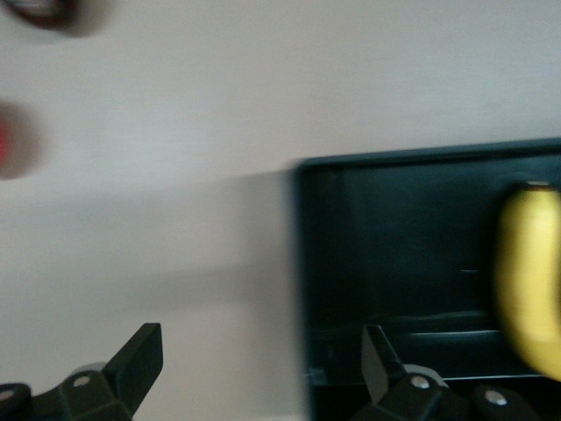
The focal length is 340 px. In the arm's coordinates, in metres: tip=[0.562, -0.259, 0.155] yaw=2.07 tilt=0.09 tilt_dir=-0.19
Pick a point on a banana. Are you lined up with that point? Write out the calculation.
Banana: at (529, 250)
Where the gripper would land: (282, 253)
Error right in the image ≈ 0.204 m
Error up in the image ≈ 0.012 m
Image right, in the arm's axes = (cos(yaw), sin(yaw)) = (cos(2.07), sin(2.07)) = (-0.479, 0.878)
Image up, in the arm's axes = (-sin(yaw), cos(yaw)) = (-0.878, -0.479)
Move = error right * image right + error up * image up = 0.204 * (-0.479, 0.878) + 0.012 * (-0.878, -0.479) = (-0.108, 0.173) m
Goal = tip + move = (0.562, -0.259) + (-0.108, 0.173) = (0.454, -0.086) m
Length of the move = sqrt((-0.108)^2 + 0.173^2) = 0.204 m
Lined up (within 0.02 m)? 0.204 >= 0.02, so no
